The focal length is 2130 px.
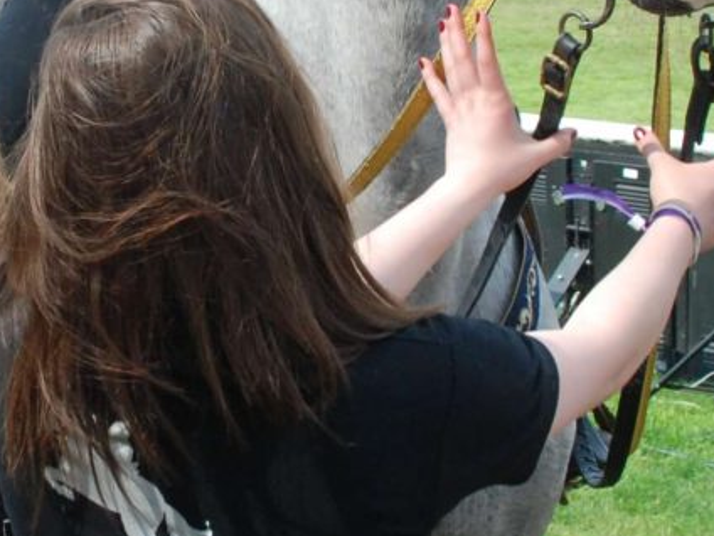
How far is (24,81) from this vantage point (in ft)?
10.6

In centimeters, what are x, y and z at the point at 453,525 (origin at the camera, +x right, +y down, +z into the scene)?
(12, 32, 271)

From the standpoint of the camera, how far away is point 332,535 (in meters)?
1.99

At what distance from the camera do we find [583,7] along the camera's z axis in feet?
77.3

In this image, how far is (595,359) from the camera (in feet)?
7.06

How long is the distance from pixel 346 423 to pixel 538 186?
643 centimetres

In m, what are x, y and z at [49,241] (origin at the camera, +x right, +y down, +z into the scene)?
(-0.28, -0.02, 1.94)

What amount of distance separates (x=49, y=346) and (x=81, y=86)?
0.82 feet

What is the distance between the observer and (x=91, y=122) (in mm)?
1902

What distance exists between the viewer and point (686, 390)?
827cm

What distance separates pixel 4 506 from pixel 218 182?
1.74ft

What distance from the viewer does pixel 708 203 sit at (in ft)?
7.63

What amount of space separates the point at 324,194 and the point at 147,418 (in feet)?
0.88

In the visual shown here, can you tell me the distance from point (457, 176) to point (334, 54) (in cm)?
52

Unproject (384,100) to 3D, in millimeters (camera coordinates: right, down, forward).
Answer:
(35, -220, 2796)

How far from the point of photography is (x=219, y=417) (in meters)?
1.98

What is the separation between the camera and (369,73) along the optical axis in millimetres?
2799
